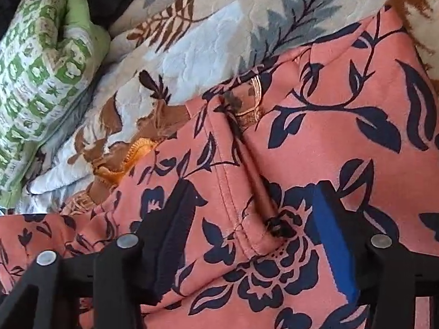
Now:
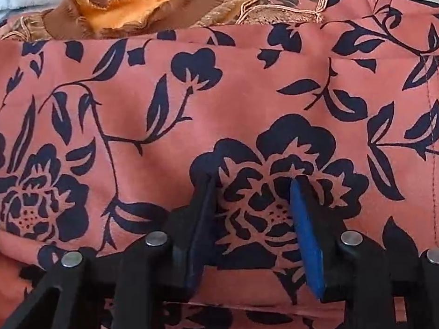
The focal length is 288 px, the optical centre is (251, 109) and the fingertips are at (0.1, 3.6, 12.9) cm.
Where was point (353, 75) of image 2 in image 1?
[287, 166]
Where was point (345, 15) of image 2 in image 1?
[277, 96]
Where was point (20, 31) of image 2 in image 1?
[78, 210]
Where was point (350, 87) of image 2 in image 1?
[286, 179]
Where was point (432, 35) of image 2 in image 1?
[353, 75]
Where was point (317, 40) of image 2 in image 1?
[256, 142]
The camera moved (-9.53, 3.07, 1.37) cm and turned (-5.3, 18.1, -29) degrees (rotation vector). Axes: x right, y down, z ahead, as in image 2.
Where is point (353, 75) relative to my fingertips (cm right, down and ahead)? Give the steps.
Match in image 1: (287, 166)
Lens distortion: small
Corrected for the turn = (287, 166) rotated by (5.3, -18.1, 29) degrees = (173, 128)
Parallax in x = 173 - 353 = -180 px
Pixels from centre = 173 - 251 = -78 px
Depth = (focal length * move right - pixels from centre * move ahead) / parallax = (288 * (-9.53) - (-78) * 1.37) / (-180) = (-2744.64 - (-106.86)) / (-180) = -2637.78 / (-180) = 14.7 cm
Right of the camera ≈ 5.4 cm
Down from the camera ≈ -1.8 cm
Offset = (right, down, depth) - fingertips = (5.4, -1.8, 14.7) - (0.1, 3.6, 12.9) = (5.3, -5.4, 1.8) cm
If I closed now, would that point be between the fingertips? no
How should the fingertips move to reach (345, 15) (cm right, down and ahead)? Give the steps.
Match in image 1: (277, 96)
Lens distortion: significant, but it mostly cancels in the depth
Corrected for the turn = (277, 96) rotated by (5.3, -18.1, 29) degrees = (199, 61)
Parallax in x = 199 - 345 = -146 px
Pixels from centre = 199 - 251 = -52 px
Depth = (focal length * move right - pixels from centre * move ahead) / parallax = (288 * (-9.53) - (-52) * 1.37) / (-146) = (-2744.64 - (-71.24)) / (-146) = -2673.4 / (-146) = 18.3 cm
Right of the camera ≈ 6.5 cm
Down from the camera ≈ -6.4 cm
Offset = (right, down, depth) - fingertips = (6.5, -6.4, 18.3) - (0.1, 3.6, 12.9) = (6.4, -10.0, 5.4) cm
If I closed now, would that point be between the fingertips? no
